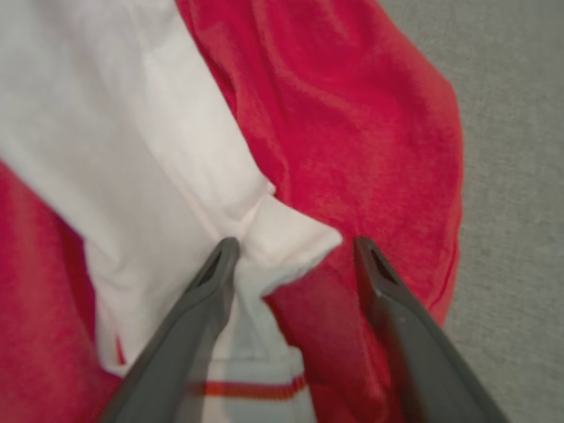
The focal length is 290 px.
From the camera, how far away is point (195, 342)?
0.223 ft

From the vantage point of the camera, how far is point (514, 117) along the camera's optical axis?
0.12 metres

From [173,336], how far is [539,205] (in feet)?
0.43

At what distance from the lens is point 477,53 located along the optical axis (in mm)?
134

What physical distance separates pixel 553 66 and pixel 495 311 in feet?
0.43

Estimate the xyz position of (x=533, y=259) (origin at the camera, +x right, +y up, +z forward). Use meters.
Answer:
(0.090, -0.017, 0.097)

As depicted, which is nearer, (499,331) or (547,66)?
(499,331)

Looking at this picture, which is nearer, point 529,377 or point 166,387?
point 166,387

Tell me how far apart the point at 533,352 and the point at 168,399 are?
0.355 ft

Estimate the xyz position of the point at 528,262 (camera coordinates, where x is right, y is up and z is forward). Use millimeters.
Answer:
(88, -19, 97)

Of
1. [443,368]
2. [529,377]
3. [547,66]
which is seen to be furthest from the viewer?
[547,66]

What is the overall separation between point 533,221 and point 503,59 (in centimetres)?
8.6

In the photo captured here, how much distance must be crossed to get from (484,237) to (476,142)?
0.04m

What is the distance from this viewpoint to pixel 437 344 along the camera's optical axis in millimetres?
61

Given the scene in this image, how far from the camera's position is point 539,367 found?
0.283 ft

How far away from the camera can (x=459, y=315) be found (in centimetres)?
9.2

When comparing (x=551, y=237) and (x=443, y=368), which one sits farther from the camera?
(x=551, y=237)

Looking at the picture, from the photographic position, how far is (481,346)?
0.292ft

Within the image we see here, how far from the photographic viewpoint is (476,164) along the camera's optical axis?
0.11 m

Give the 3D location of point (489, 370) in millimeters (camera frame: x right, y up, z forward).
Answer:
(65, -51, 87)

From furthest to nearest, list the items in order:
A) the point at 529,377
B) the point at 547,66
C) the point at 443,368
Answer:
the point at 547,66 > the point at 529,377 > the point at 443,368

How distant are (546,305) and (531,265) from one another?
1.4 centimetres

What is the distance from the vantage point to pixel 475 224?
0.10 m
